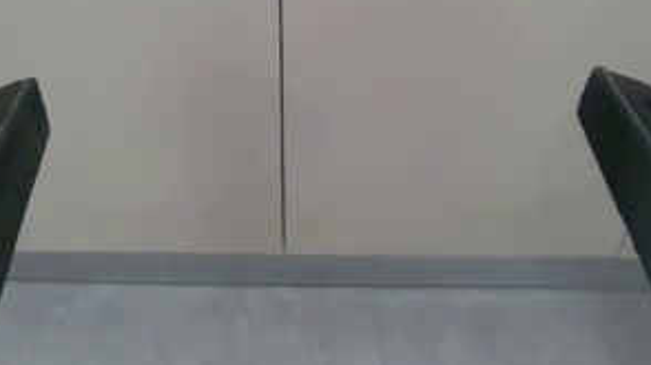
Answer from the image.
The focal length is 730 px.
the spot at (543, 301) depth value: 102.4 cm.
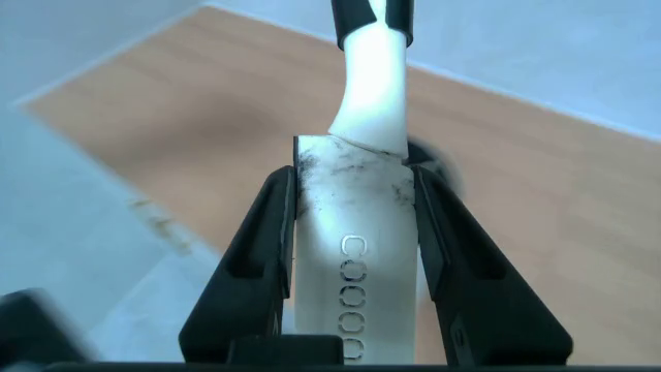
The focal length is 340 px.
the spot at (560, 311) depth value: 43.3 cm.
